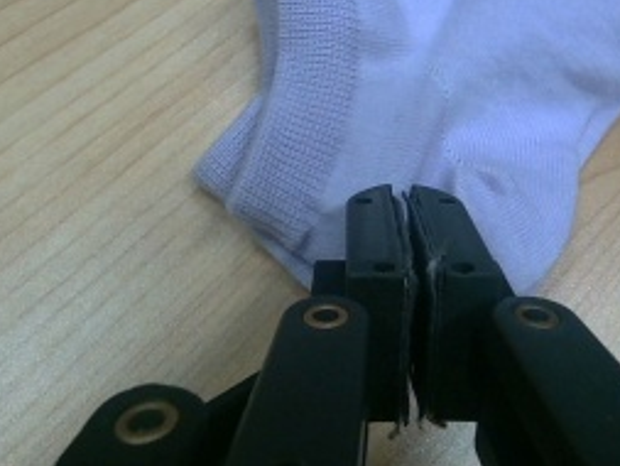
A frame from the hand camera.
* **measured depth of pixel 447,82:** 0.110 meters
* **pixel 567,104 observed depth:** 0.115 meters
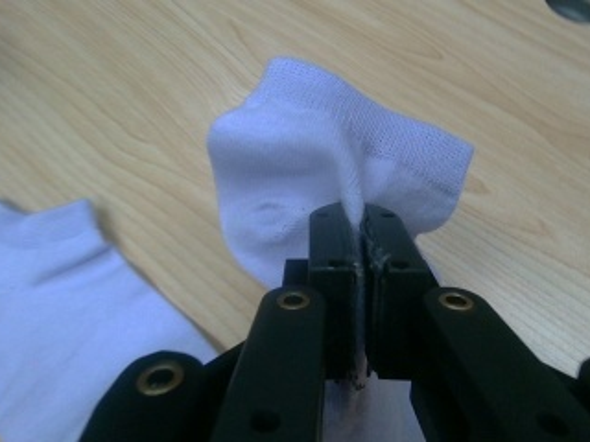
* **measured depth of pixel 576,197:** 0.199 meters
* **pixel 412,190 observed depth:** 0.116 meters
